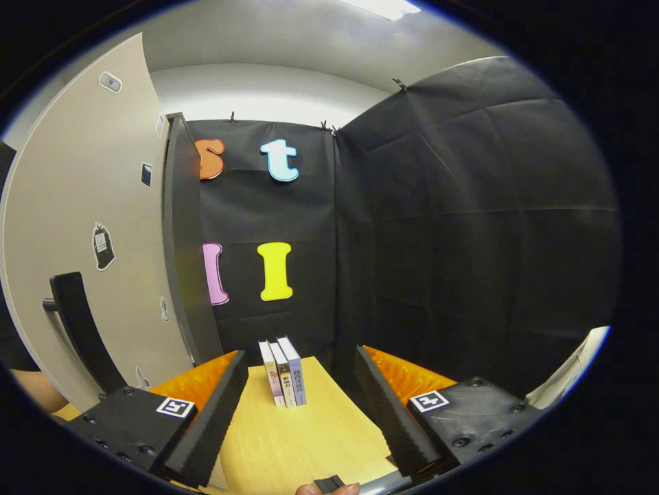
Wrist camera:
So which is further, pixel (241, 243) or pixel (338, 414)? pixel (241, 243)
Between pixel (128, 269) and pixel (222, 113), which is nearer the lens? pixel (128, 269)
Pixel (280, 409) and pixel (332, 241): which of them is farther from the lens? pixel (332, 241)
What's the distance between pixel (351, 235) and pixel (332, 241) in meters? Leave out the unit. 0.121
